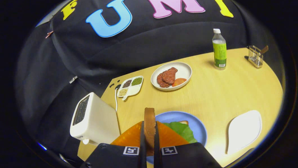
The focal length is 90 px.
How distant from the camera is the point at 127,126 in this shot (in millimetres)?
324

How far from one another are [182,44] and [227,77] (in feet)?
1.236

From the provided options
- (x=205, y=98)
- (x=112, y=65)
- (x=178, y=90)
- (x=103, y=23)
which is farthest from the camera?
(x=112, y=65)

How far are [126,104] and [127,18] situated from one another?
1.924ft

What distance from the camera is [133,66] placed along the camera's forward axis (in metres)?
0.710

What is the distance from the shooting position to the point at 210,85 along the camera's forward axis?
0.308 meters

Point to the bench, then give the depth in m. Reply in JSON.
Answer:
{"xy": [222, 91], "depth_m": 0.263}

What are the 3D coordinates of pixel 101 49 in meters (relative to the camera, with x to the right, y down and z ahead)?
(-0.376, -0.309, 0.620)

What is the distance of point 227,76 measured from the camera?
0.295 meters

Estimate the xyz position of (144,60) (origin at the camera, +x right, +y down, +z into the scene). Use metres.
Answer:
(-0.034, -0.193, 0.663)

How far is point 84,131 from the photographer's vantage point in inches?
6.98

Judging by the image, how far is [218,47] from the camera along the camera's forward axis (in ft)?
0.880

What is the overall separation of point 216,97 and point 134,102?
346 mm

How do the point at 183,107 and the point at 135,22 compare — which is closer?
the point at 183,107

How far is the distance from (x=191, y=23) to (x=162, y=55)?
332mm

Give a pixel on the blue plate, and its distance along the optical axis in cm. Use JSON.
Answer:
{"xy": [193, 123], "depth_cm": 22.6}

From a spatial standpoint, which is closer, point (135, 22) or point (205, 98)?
point (205, 98)

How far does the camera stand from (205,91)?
0.304 metres

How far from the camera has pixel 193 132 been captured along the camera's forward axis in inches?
8.15
